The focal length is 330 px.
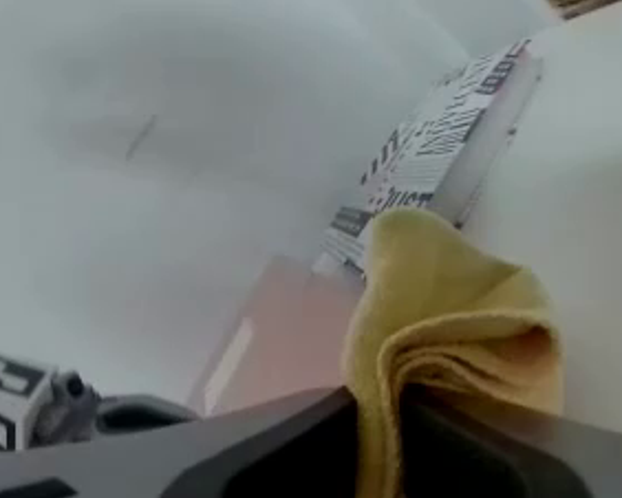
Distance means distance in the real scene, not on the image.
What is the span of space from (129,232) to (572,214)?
55.8cm

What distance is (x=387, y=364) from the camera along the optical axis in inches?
3.92

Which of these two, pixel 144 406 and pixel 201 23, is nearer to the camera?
pixel 144 406

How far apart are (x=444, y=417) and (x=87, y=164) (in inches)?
22.65

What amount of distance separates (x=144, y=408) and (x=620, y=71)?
444 mm

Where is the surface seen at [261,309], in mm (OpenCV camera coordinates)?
(-48, 58, 321)

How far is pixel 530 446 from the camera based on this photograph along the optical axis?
0.184ft

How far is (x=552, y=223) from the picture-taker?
0.15m

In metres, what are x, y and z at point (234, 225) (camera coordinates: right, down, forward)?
(-0.120, -0.036, 0.532)

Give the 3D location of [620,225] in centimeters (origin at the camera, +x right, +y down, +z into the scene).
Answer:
(14.1, -0.9, 11.3)

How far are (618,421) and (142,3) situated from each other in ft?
2.24

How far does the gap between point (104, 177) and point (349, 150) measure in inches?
15.29

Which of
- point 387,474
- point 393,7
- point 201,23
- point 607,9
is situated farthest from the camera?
point 201,23

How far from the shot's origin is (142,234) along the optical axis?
51.2 centimetres

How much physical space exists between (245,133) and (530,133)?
0.41 meters

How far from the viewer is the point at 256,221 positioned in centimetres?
53.6

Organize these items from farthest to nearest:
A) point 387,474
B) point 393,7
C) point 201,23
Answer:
point 201,23 > point 393,7 > point 387,474

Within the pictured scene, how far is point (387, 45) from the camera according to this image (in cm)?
47.8

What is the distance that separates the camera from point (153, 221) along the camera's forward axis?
51.1 centimetres

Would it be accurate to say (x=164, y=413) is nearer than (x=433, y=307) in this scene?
No

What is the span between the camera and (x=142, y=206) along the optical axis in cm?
50.4

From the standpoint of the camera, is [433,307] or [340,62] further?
[340,62]

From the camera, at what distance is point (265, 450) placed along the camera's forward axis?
0.230ft
